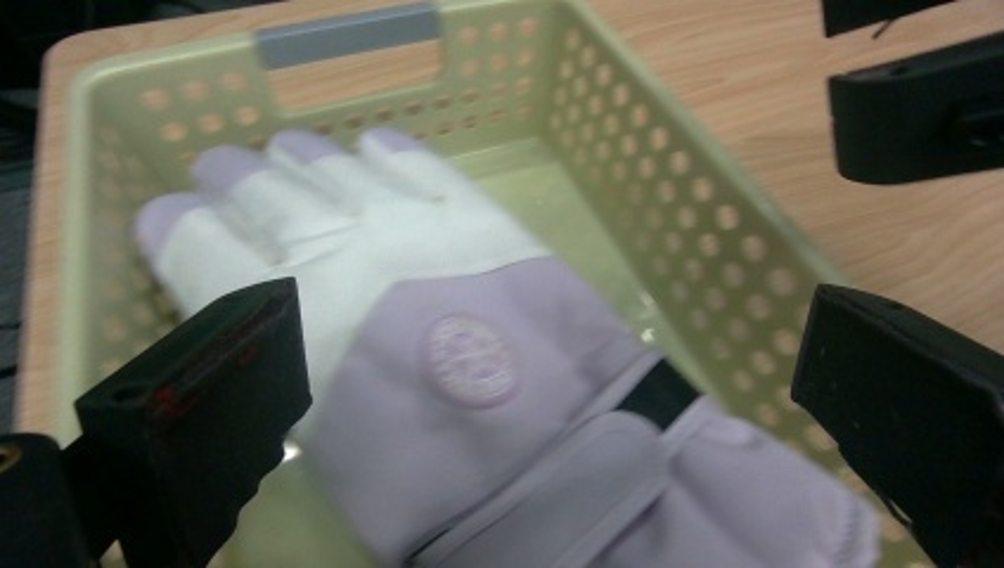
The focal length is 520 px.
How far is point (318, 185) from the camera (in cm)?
18.4
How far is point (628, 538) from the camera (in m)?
0.128
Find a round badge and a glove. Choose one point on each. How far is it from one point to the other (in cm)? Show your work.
Round badge: pixel (472, 358), depth ≈ 15.0 cm
Glove: pixel (474, 391), depth ≈ 14.5 cm
Gap across the image ≈ 0.9 cm
Depth gap = 15.0 - 14.5 = 0.5 cm
Straight-line distance = √(gap across the image² + depth gap²) = √(0.9² + 0.5²) = 1.0 cm
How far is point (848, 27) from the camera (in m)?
0.164
